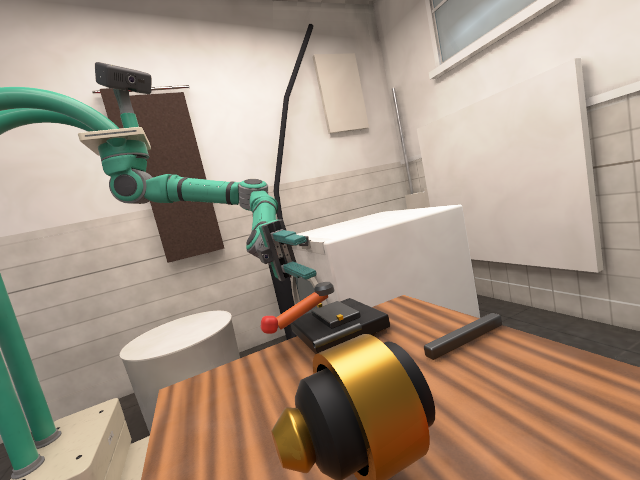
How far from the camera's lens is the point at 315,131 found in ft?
8.756

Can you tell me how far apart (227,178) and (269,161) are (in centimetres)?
37.0

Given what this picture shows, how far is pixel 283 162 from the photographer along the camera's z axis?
2.568 m

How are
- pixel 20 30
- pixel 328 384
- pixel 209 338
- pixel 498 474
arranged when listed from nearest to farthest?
pixel 328 384, pixel 498 474, pixel 209 338, pixel 20 30

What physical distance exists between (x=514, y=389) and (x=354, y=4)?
10.984 feet

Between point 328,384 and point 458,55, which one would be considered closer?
point 328,384

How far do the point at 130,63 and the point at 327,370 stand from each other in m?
2.657

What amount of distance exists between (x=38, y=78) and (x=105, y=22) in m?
0.569

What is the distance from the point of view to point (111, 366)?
214.1 cm

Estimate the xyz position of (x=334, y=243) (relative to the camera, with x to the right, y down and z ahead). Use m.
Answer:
(0.065, 0.016, 1.379)

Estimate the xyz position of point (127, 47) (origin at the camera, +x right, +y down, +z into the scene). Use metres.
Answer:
(-1.327, -1.327, 2.119)

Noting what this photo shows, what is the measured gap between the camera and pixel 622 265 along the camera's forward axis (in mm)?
1642

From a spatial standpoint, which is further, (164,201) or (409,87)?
(409,87)

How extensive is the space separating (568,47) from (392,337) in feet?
6.598

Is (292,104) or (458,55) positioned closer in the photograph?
(458,55)

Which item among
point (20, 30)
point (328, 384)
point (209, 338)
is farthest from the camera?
point (20, 30)

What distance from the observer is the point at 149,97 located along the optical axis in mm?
2100

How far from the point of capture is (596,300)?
1.793 metres

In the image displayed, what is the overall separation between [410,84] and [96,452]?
3.043 meters

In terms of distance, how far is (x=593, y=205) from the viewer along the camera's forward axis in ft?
5.377

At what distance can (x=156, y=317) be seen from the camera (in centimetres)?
223.9

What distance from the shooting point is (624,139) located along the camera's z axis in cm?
151.1

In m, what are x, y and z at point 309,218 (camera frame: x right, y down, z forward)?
(-0.091, -0.187, 2.673)
